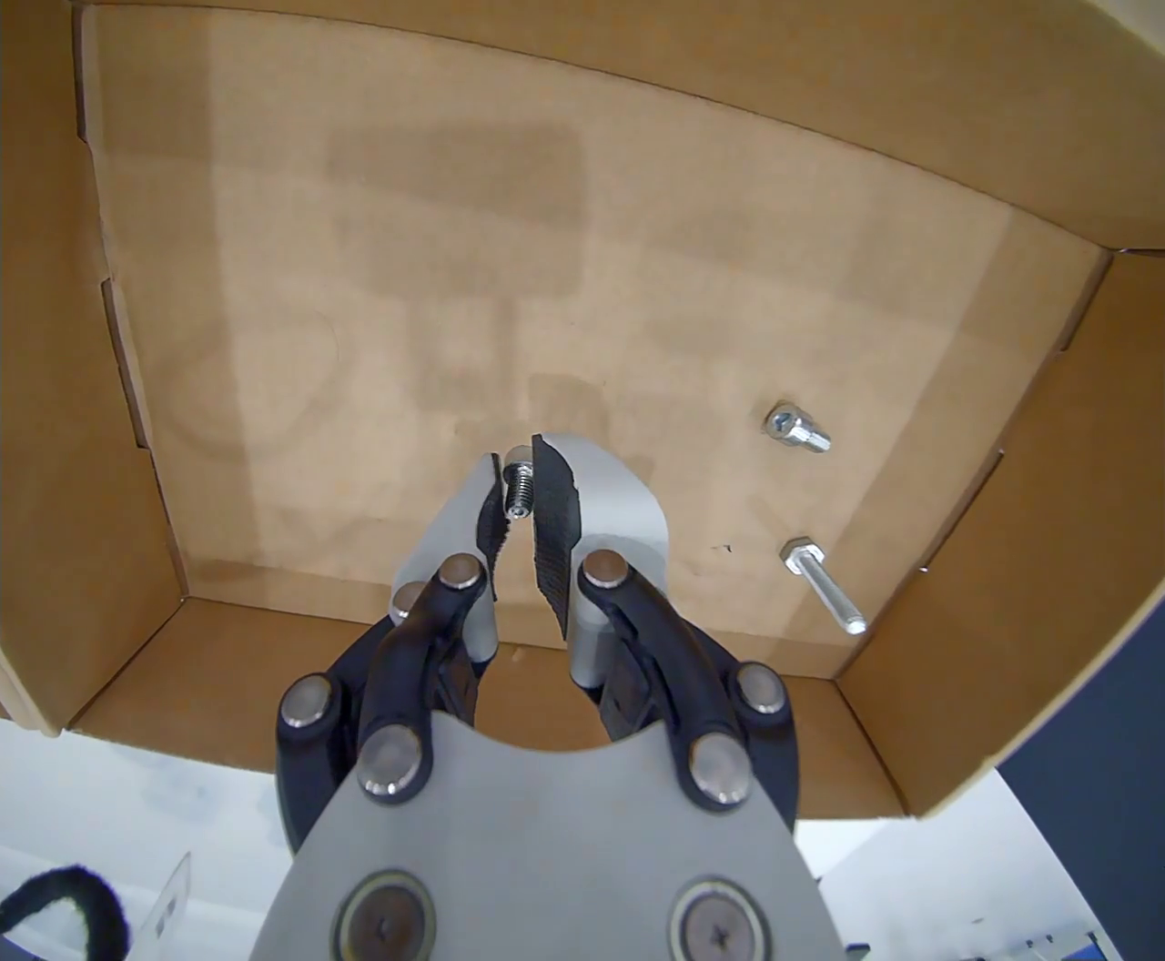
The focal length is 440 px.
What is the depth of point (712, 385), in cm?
14.1
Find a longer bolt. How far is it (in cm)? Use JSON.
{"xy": [823, 581], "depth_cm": 15.2}
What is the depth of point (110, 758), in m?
0.252
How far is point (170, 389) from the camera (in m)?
0.142
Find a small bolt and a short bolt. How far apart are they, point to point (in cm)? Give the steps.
Small bolt: pixel (518, 491), depth ~ 12.5 cm
Short bolt: pixel (795, 429), depth ~ 13.7 cm
Offset in the image plane ~ 9.1 cm
Depth offset = 13.7 - 12.5 = 1.2 cm
Total distance = sqrt(offset in the image plane**2 + depth offset**2) = sqrt(9.1**2 + 1.2**2) = 9.2 cm
